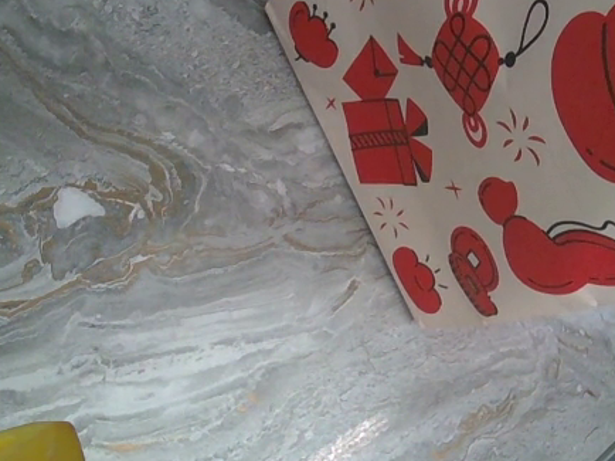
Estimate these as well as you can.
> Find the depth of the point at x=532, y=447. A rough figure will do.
about 37 cm
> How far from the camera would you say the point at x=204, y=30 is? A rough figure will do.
about 31 cm
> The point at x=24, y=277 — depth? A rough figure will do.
about 25 cm
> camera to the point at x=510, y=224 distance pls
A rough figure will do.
about 24 cm
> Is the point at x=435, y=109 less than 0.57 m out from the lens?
yes
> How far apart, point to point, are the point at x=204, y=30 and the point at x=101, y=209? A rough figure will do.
about 11 cm
